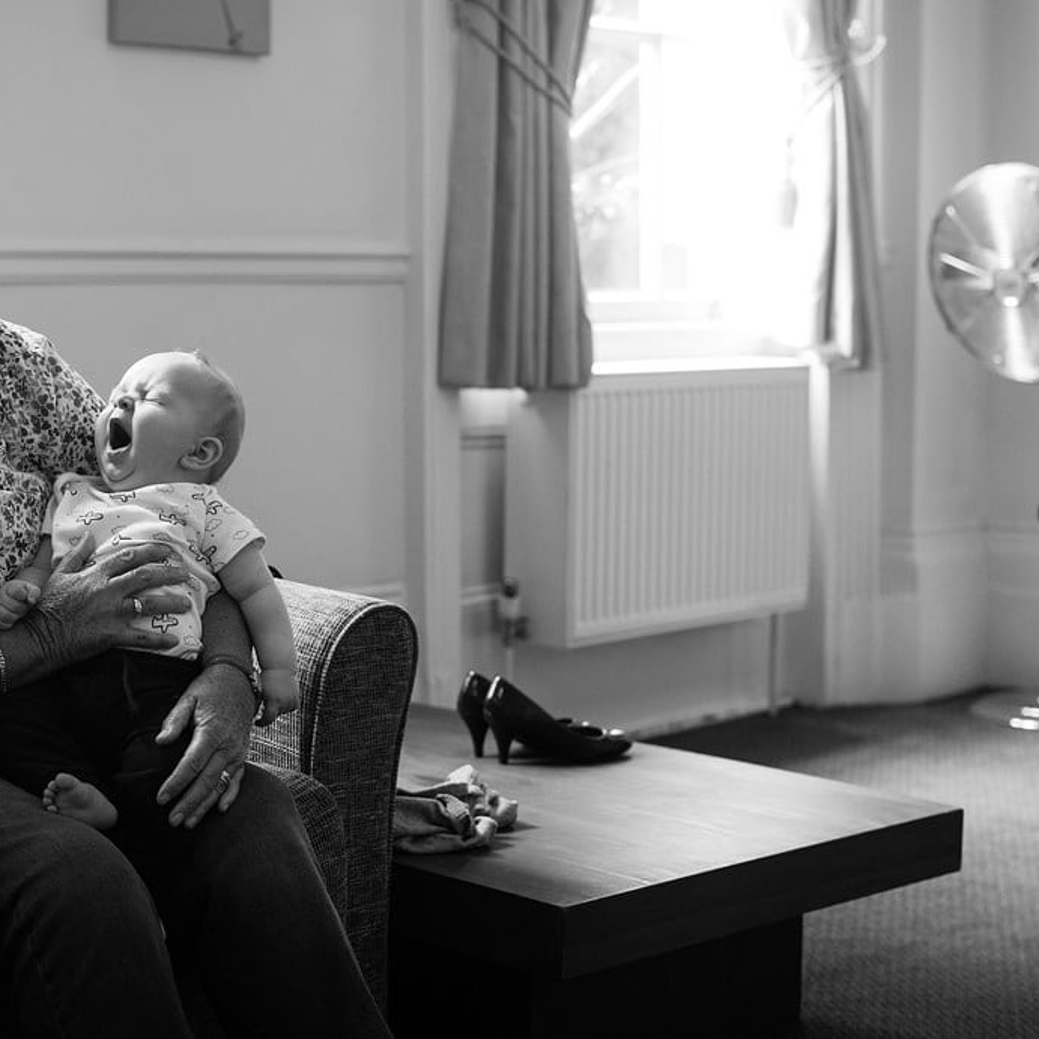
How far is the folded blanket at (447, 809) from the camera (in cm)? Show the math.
Opposite edges: (393, 846), (517, 802)
Physical size parallel to the image plane ≈ 16.2 cm
Size in the image = √((517 − 393)² + (846 − 802)²) = 132 px
Focal length ≈ 2090 px
Distance = focal length × physical size ÷ size in the image = 2090 × 16.2 ÷ 132 = 256.5 cm
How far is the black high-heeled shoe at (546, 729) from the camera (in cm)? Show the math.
Opposite edges: (487, 689), (627, 754)
Physical size parallel to the image plane ≈ 22.8 cm
Size in the image = √((627 − 487)² + (754 − 689)²) = 154 px
Distance = focal length × physical size ÷ size in the image = 2090 × 22.8 ÷ 154 = 309.4 cm
